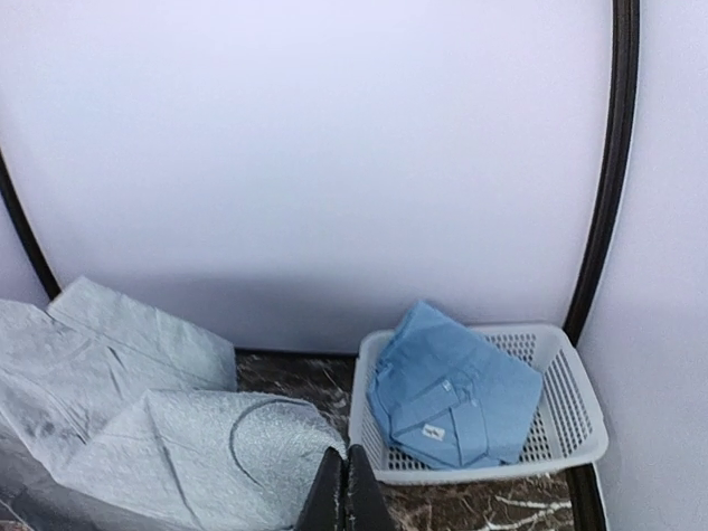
how far away is point <279, 338> from the camera in this shot
A. 155.8 cm
B. 75.9 cm
C. 37.0 cm
=> B
Depth estimate for point <548, 371>, please.
A. 119.4 cm
B. 58.1 cm
=> B
does point <527, 161> sit closer to the lens than point <88, 167> does
A. Yes
B. No
=> A
So how far is point <527, 161> from point <279, 338>?
A. 56.3 cm
B. 29.4 cm
=> A
